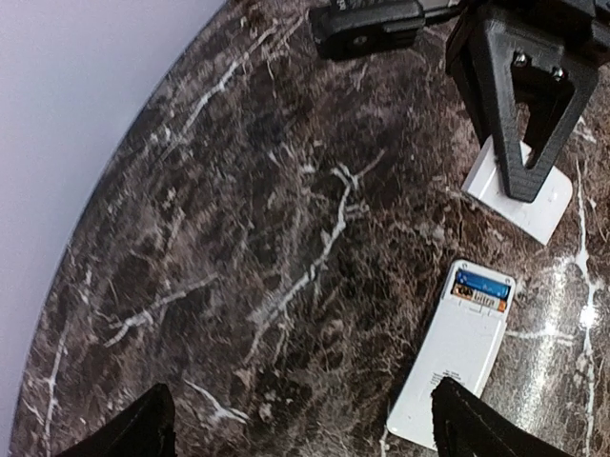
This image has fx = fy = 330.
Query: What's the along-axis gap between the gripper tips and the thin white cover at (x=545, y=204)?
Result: 5.8 cm
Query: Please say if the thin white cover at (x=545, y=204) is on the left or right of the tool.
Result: Right
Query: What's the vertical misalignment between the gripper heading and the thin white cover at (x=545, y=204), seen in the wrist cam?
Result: Up: 4.7 cm
